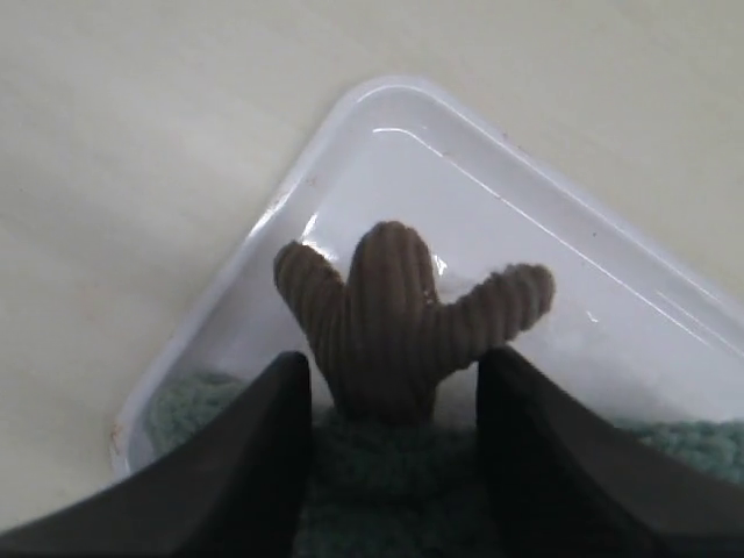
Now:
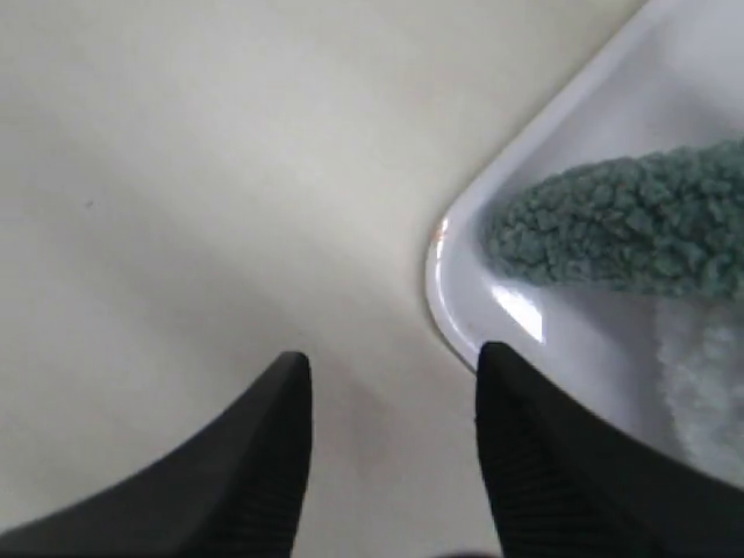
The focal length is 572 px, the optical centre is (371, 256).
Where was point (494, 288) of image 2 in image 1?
hidden
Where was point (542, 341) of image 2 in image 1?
hidden
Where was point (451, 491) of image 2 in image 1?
out of view
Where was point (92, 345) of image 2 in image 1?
out of view
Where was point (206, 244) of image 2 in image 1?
out of view
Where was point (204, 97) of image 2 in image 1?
out of view
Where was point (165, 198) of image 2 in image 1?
out of view
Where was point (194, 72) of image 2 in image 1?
out of view
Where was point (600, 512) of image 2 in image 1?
on the gripper
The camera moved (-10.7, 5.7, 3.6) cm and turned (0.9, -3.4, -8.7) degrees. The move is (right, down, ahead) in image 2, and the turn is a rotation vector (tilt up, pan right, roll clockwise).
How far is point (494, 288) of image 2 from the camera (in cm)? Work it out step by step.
In image 1: hidden, so can't triangulate
Depth ≈ 18.5 cm
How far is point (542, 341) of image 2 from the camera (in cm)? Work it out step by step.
In image 1: hidden, so can't triangulate
Depth ≈ 18.5 cm
